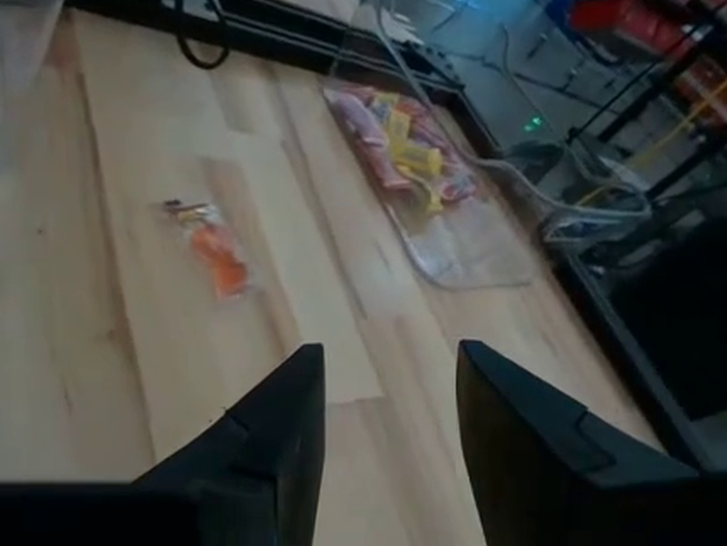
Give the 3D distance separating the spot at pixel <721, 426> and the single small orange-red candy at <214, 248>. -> Approx. 2.602 m.
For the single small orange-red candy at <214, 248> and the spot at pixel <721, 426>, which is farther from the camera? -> The spot at pixel <721, 426>.
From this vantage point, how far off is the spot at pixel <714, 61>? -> Approx. 2.896 m.
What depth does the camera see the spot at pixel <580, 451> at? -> Approx. 0.065 m.
